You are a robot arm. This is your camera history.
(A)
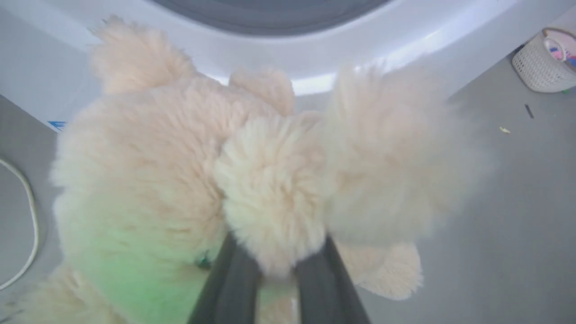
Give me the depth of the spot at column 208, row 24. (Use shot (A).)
8.5 inches.
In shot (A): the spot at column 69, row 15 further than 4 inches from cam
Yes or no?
Yes.
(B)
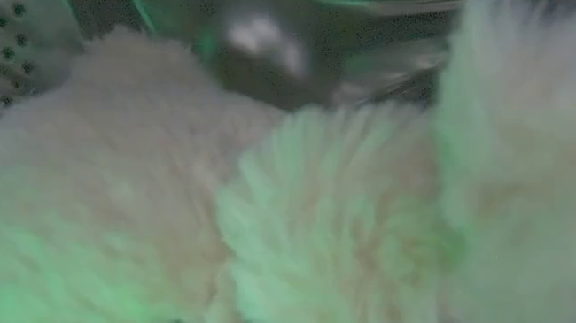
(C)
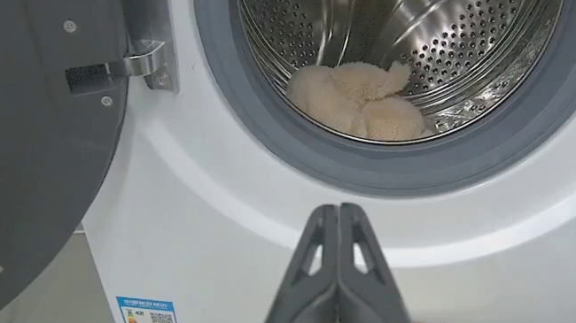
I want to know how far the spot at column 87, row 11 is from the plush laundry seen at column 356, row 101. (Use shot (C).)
12.5 inches.
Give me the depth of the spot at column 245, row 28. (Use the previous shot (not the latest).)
12.2 inches.
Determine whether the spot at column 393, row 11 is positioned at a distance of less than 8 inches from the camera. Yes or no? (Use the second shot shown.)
No.
